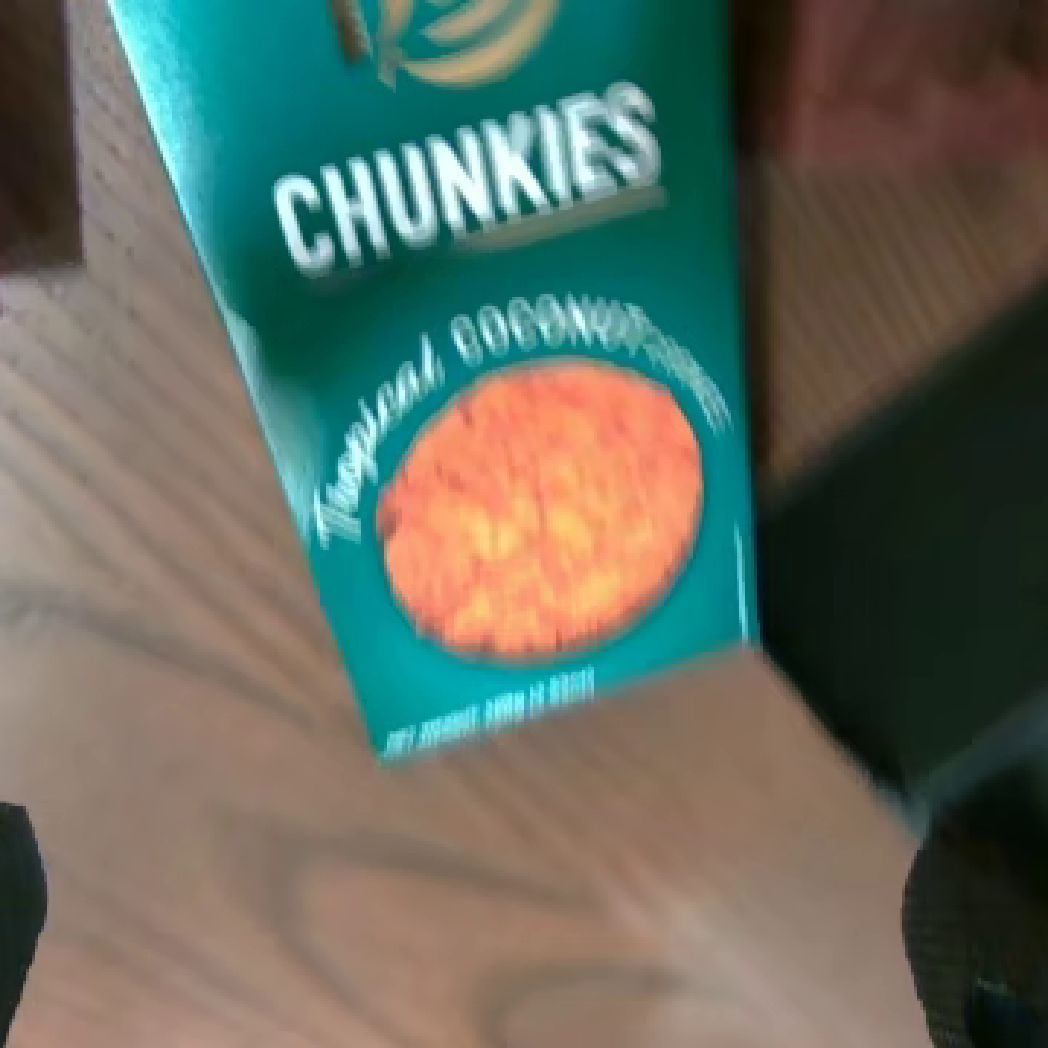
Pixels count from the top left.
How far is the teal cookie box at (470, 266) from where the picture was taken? Depth: 135mm.
